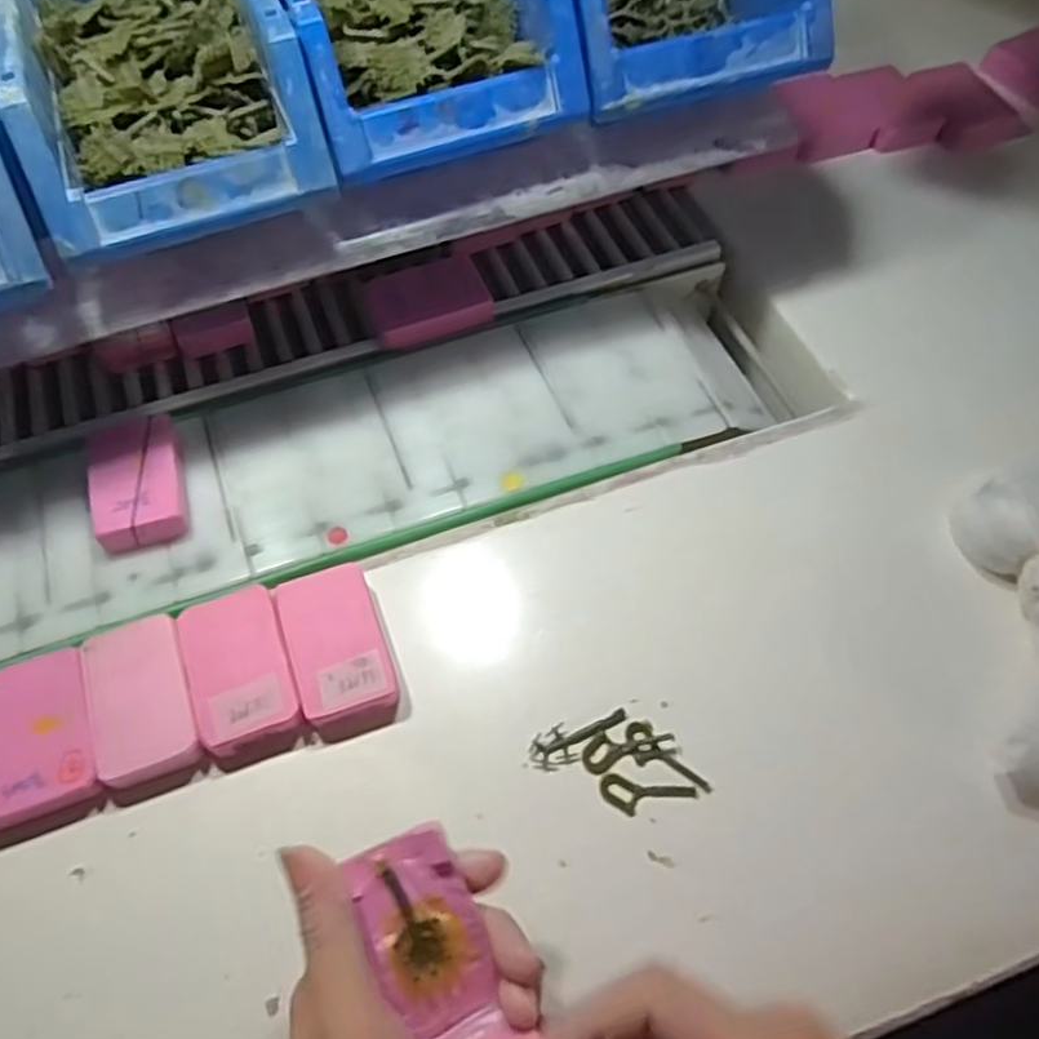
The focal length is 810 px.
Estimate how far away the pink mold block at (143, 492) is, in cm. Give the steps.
Opposite edges: (136, 419), (136, 550)
Real size ~ 6.9 cm
Size in the image = 550 - 419 = 131 px
Depth = focal length * real size / size in the image = 810 * 6.9 / 131 = 42.7 cm
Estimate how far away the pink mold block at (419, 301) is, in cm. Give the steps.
Opposite edges: (369, 322), (485, 283)
Real size ~ 7.4 cm
Size in the image = sqrt((485 - 369)**2 + (322 - 283)**2) = 122 px
Depth = focal length * real size / size in the image = 810 * 7.4 / 122 = 49.1 cm
